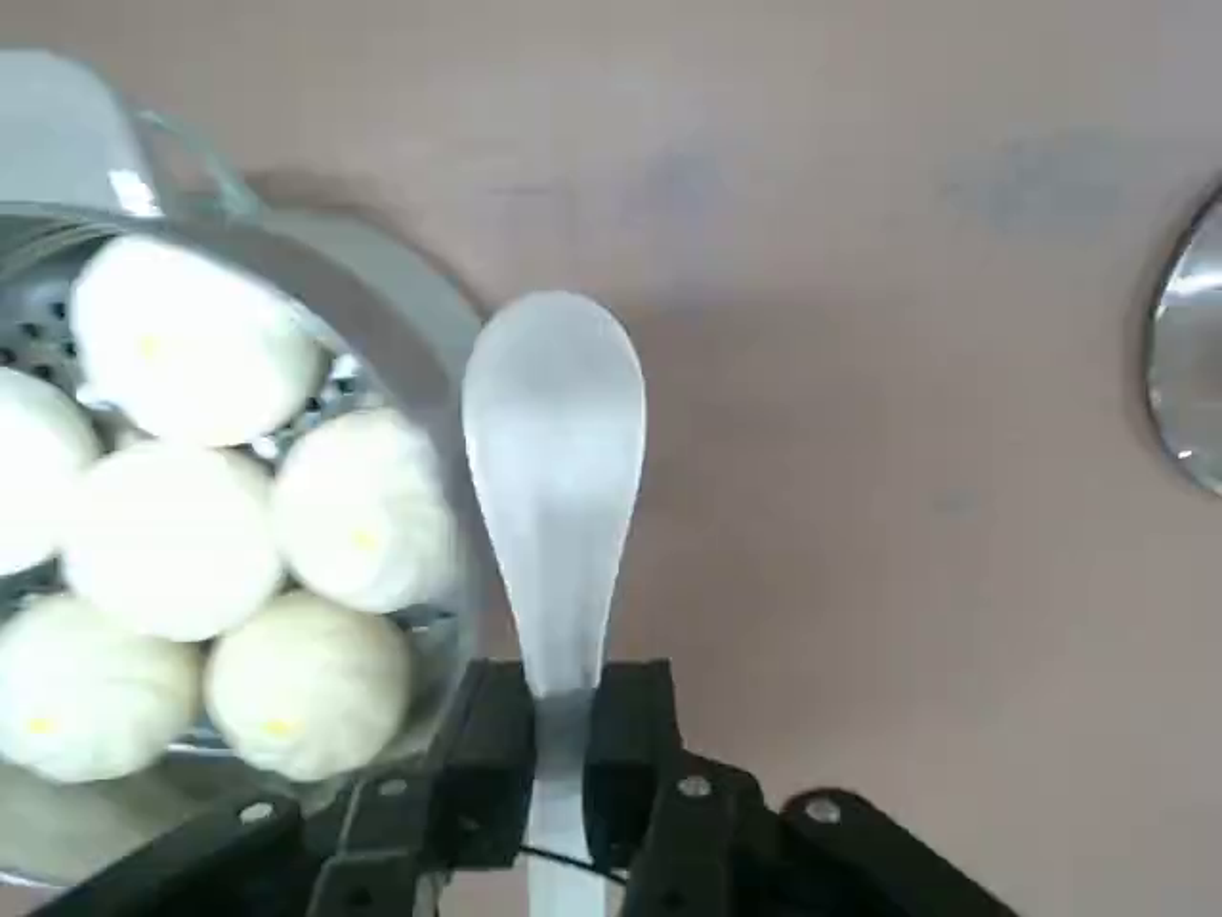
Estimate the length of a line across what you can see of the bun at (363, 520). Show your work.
Actual size ≈ 7.4 cm
Edge pixels: (335, 418), (389, 611)
Size in pixels = √((389 − 335)² + (611 − 418)²) = 200 px
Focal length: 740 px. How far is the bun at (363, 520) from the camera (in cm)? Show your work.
Distance from the camera = focal length × actual size / size in pixels = 740 × 7.4 / 200 = 27.4 cm
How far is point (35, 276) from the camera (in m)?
0.275
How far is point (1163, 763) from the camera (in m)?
0.545
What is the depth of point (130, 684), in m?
0.282
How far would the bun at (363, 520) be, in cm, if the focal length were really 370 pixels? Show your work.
Distance from the camera = focal length × actual size / size in pixels = 370 × 7.4 / 200 = 13.7 cm
